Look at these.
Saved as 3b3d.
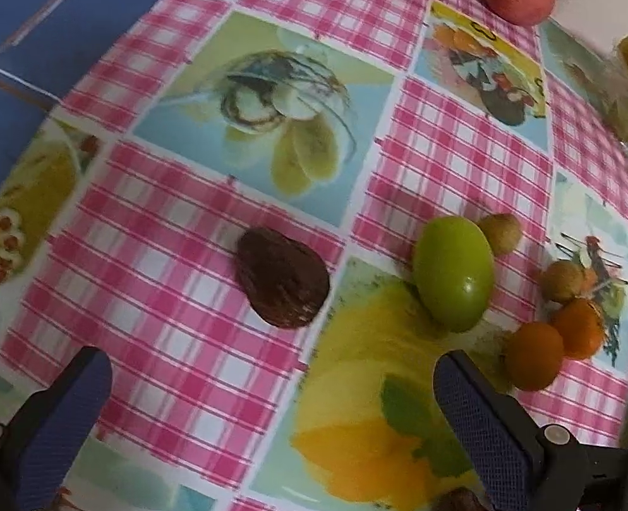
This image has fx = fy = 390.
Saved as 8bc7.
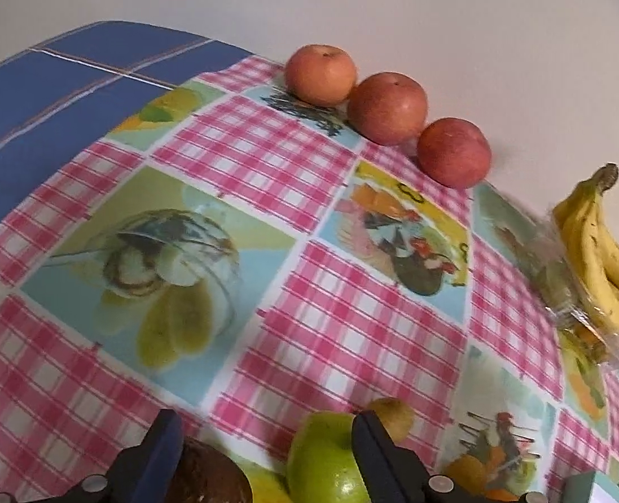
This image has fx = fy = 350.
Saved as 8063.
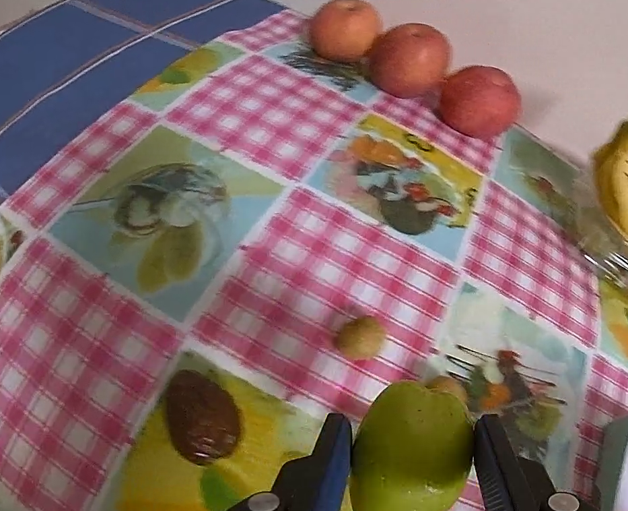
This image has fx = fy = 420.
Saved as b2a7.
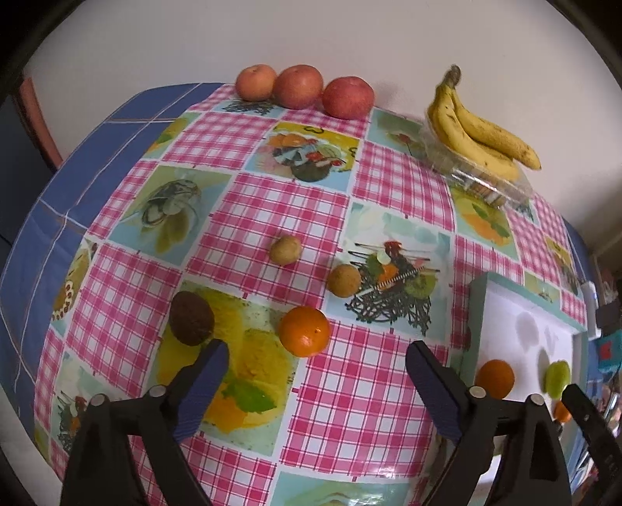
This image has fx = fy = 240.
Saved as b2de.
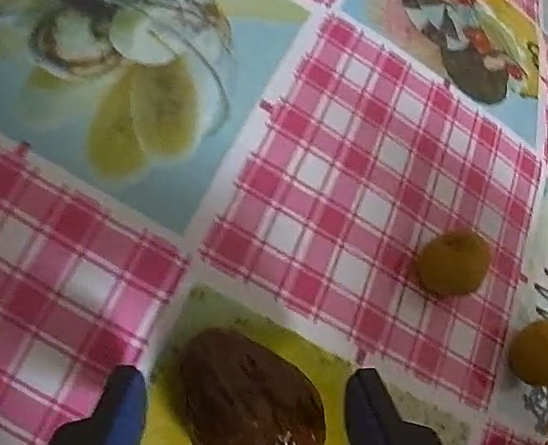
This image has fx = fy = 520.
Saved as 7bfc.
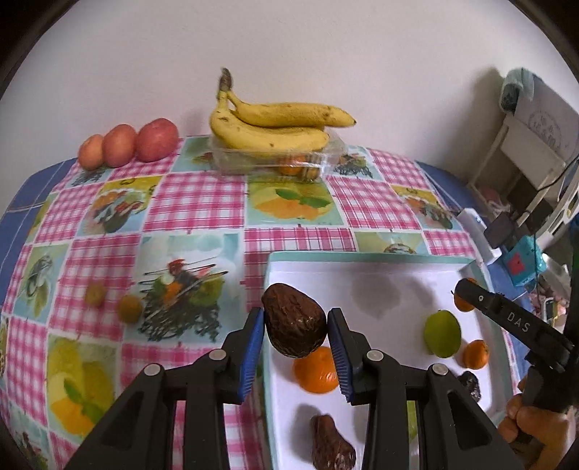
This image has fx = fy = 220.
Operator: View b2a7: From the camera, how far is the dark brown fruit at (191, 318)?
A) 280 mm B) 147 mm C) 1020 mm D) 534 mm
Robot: B
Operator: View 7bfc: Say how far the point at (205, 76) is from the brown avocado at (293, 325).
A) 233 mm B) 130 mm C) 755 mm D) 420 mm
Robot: D
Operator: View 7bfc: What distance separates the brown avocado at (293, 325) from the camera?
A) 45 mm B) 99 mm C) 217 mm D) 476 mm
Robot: B
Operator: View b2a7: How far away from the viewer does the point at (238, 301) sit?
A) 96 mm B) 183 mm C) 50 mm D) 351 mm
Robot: B
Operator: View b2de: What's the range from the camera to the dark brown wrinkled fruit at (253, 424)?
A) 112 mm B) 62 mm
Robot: A
